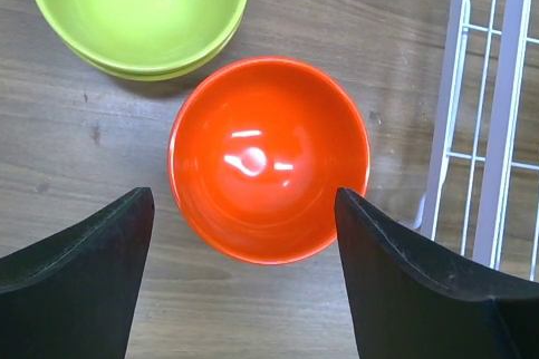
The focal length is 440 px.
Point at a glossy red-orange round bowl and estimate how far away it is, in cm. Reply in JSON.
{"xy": [267, 138], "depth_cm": 26.8}
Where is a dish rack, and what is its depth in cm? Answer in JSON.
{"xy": [500, 182], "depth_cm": 21.0}
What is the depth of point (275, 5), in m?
0.31
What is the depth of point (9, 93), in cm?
27.6
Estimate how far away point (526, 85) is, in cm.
33.8
